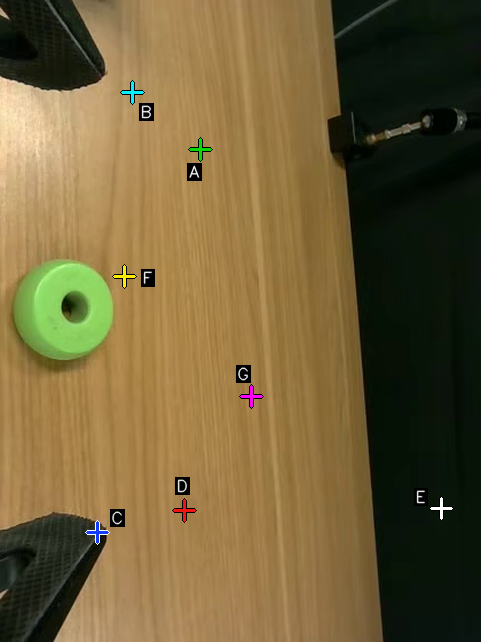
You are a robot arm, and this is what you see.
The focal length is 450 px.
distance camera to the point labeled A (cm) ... 35.9
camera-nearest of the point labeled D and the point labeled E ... point labeled D
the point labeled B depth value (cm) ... 30.2
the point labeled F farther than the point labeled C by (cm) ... 20.0
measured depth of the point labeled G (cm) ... 39.6
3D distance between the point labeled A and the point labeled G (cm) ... 21.4
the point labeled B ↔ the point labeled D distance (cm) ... 29.7
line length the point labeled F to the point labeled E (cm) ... 58.4
